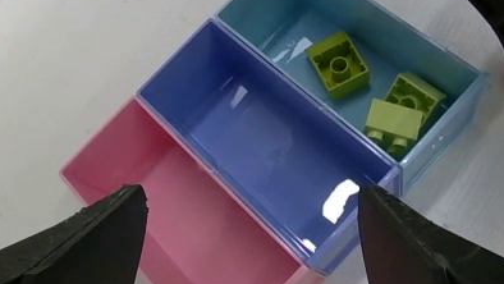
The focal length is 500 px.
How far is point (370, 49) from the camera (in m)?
0.37
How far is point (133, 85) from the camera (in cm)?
42.9
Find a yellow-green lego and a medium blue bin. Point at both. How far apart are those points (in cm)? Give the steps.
Yellow-green lego: at (335, 58), depth ≈ 36.2 cm
Medium blue bin: at (293, 5), depth ≈ 39.2 cm
Gap across the image ≈ 5.4 cm
Depth gap = 39.2 - 36.2 = 3.0 cm
Distance = sqrt(gap across the image^2 + depth gap^2) = sqrt(5.4^2 + 3.0^2) = 6.2 cm
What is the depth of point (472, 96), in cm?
28.8
